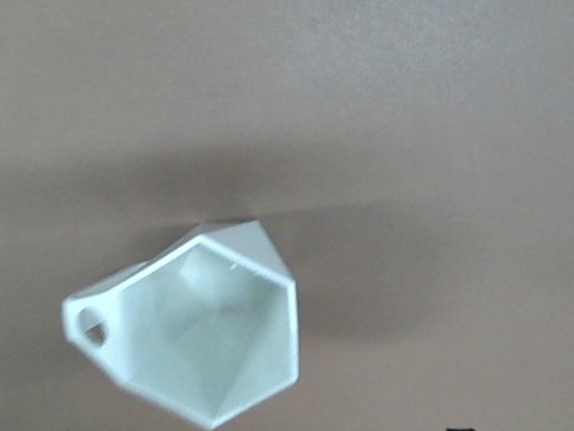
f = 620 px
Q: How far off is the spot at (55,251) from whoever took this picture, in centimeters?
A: 36.9
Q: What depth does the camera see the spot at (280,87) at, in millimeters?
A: 346
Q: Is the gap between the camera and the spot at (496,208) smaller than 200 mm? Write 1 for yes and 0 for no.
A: 0
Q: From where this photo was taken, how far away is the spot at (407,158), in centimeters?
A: 35.2
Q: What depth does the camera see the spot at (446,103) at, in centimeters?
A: 34.5
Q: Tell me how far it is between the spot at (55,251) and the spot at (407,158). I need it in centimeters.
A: 21.2
